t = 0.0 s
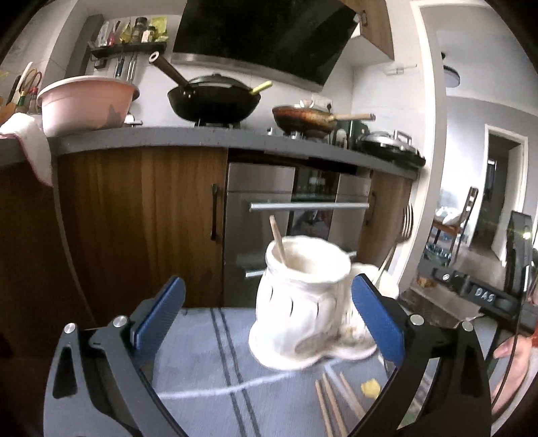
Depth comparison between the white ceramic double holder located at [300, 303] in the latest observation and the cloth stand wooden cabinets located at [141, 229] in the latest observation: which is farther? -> It's the cloth stand wooden cabinets.
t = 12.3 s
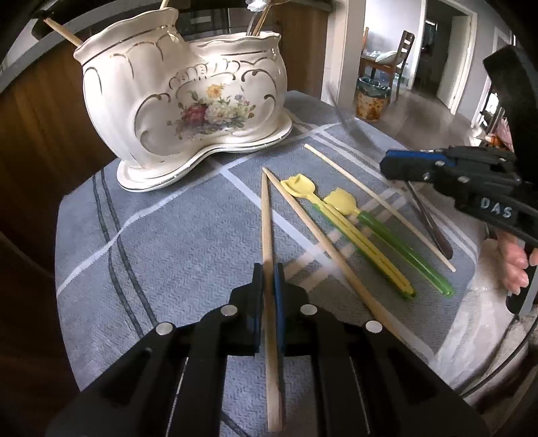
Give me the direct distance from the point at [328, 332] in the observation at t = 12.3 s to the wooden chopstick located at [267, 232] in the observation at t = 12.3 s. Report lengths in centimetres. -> Best guess: 9.2 cm.
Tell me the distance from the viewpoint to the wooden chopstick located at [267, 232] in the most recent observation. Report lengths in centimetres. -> Somewhere near 14.7 cm.
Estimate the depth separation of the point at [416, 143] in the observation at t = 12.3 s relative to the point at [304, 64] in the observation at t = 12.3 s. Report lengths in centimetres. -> The point at [416, 143] in the observation at t = 12.3 s sits 44.8 cm further back.
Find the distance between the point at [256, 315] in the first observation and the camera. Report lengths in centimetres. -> It's roughly 20.7 cm from the lens.
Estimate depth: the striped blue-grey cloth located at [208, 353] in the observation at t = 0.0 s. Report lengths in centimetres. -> 22.2 cm.
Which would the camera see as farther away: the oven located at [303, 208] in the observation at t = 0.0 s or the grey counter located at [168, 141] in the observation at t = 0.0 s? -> The oven sits farther back.
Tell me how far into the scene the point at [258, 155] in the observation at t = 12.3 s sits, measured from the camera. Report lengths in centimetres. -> The depth is 20.2 cm.
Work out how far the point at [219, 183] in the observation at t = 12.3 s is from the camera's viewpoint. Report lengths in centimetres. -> About 17.9 cm from the camera.
